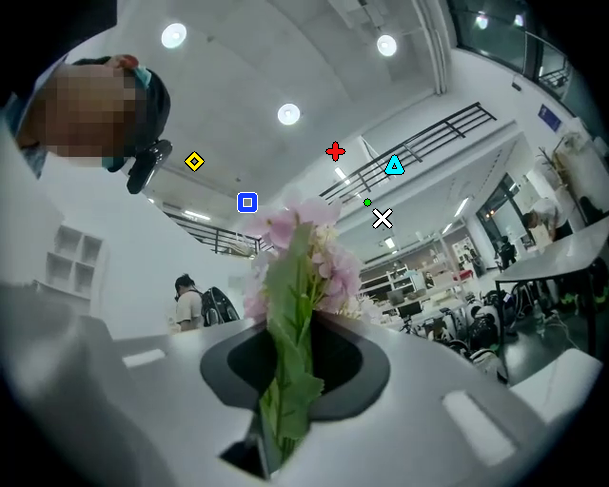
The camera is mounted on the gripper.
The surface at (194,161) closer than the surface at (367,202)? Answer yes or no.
no
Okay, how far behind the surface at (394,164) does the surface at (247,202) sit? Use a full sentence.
The additional distance from the camera to the surface at (247,202), beyond the surface at (394,164), is 10.9 ft.
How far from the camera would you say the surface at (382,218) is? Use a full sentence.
Along the camera's viewing axis, the surface at (382,218) is 9.0 ft out.
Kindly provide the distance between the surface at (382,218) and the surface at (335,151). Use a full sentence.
From the surface at (382,218) to the surface at (335,151) it is 7.9 ft.
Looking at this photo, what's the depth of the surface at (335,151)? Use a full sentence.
Along the camera's viewing axis, the surface at (335,151) is 12.1 ft out.
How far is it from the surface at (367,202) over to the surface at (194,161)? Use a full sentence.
Between the surface at (367,202) and the surface at (194,161), the distance is 18.8 ft.
